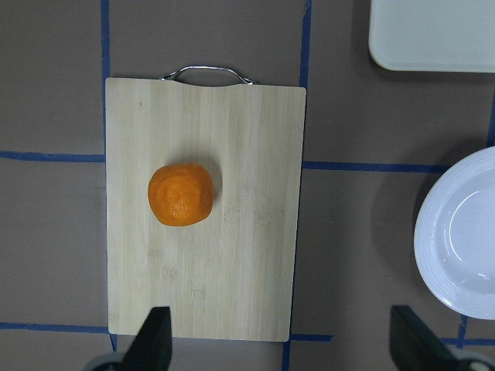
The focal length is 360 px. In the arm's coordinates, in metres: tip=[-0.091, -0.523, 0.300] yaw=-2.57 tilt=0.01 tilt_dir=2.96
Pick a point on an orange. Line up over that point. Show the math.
Orange: pixel (179, 188)
Going straight down, the gripper lands at: (259, 204)
Error right in the image ≈ -0.087 m
Error up in the image ≈ 0.031 m
Image right, in the arm's axes = (cos(yaw), sin(yaw)) = (cos(-2.57), sin(-2.57)) = (-0.841, -0.541)
Image up, in the arm's axes = (-sin(yaw), cos(yaw)) = (0.541, -0.841)
Move = error right · image right + error up · image up = -0.087 · (-0.841, -0.541) + 0.031 · (0.541, -0.841) = (0.090, 0.021) m
Target = tip + move = (-0.091, -0.523) + (0.090, 0.021) = (-0.001, -0.502) m
Distance to move = √(0.090² + 0.021²) = 0.092 m
Lined up to begin with (within 0.02 m)? 0.092 ≥ 0.02, so no
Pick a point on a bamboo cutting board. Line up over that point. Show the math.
Bamboo cutting board: pixel (222, 270)
Going straight down, the gripper lands at: (259, 204)
Error right in the image ≈ -0.051 m
Error up in the image ≈ -0.086 m
Image right, in the arm's axes = (cos(yaw), sin(yaw)) = (cos(-2.57), sin(-2.57)) = (-0.841, -0.541)
Image up, in the arm's axes = (-sin(yaw), cos(yaw)) = (0.541, -0.841)
Move = error right · image right + error up · image up = -0.051 · (-0.841, -0.541) + (-0.086) · (0.541, -0.841) = (-0.004, 0.100) m
Target = tip + move = (-0.091, -0.523) + (-0.004, 0.100) = (-0.095, -0.423) m
Distance to move = √((-0.004)² + 0.100²) = 0.100 m
Lined up to begin with (within 0.02 m)? 0.100 ≥ 0.02, so no
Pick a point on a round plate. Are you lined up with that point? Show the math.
Round plate: pixel (454, 236)
Going straight down, the gripper lands at: (259, 204)
Error right in the image ≈ 0.251 m
Error up in the image ≈ -0.048 m
Image right, in the arm's axes = (cos(yaw), sin(yaw)) = (cos(-2.57), sin(-2.57)) = (-0.841, -0.541)
Image up, in the arm's axes = (-sin(yaw), cos(yaw)) = (0.541, -0.841)
Move = error right · image right + error up · image up = 0.251 · (-0.841, -0.541) + (-0.048) · (0.541, -0.841) = (-0.237, -0.095) m
Target = tip + move = (-0.091, -0.523) + (-0.237, -0.095) = (-0.328, -0.618) m
Distance to move = √((-0.237)² + (-0.095)²) = 0.255 m
Lined up (within 0.02 m)? 0.255 ≥ 0.02, so no
